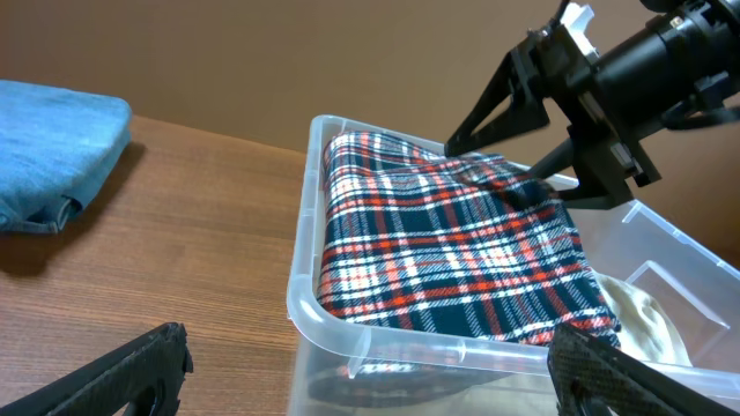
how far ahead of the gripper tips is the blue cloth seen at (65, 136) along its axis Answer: Looks like 29 centimeters.
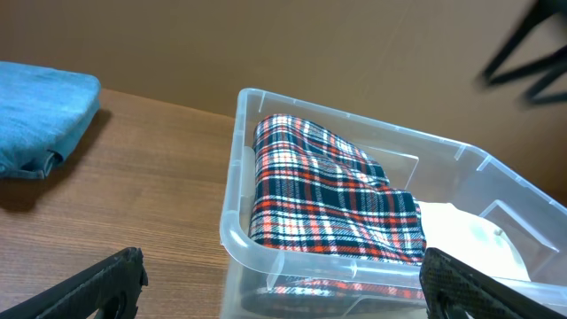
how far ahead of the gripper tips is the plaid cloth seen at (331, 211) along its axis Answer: Looks like 13 centimeters.
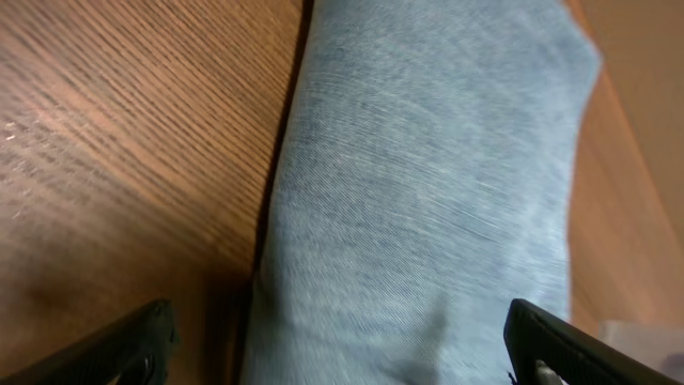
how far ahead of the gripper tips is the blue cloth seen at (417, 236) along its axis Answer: Looks like 3 centimeters.
